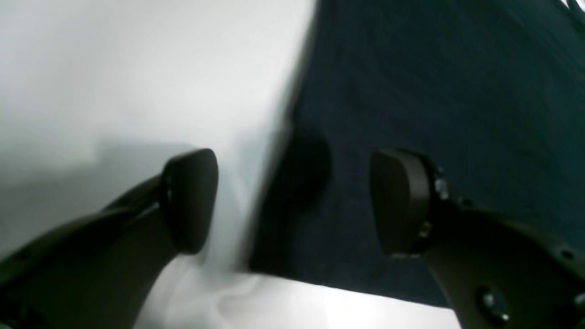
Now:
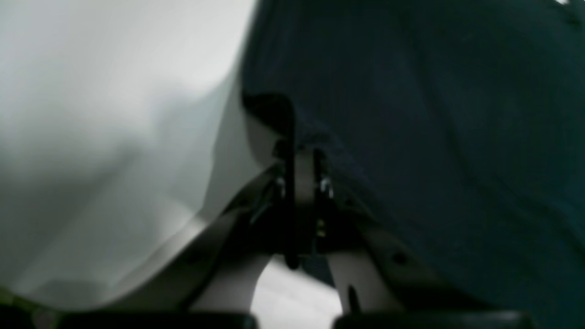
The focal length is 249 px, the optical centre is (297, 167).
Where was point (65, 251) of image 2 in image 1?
out of view
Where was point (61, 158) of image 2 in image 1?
out of view
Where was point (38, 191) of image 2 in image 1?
out of view
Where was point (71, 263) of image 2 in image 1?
out of view
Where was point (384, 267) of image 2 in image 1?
on the gripper
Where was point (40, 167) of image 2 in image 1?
out of view
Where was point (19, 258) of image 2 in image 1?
out of view
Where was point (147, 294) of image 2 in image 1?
on the gripper
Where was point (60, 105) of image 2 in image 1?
out of view
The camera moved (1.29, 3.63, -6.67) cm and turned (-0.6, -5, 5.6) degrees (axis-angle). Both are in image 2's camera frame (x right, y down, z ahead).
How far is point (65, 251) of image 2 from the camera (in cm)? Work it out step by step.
Match in image 1: out of view, so can't triangulate
Estimated depth ≈ 14.2 cm
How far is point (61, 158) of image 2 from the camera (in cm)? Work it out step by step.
Match in image 1: out of view, so can't triangulate
Estimated depth ≈ 14.9 cm
